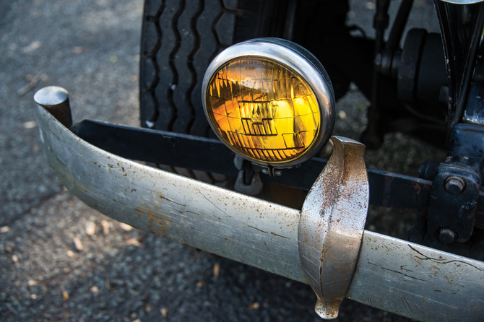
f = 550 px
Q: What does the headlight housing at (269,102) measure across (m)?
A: The headlight housing at (269,102) is approximately 0.155 m in width.
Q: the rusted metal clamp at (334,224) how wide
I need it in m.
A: The width of the rusted metal clamp at (334,224) is 0.072 m.
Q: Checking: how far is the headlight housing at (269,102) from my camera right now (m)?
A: The distance from the camera to the headlight housing at (269,102) is 0.611 m.
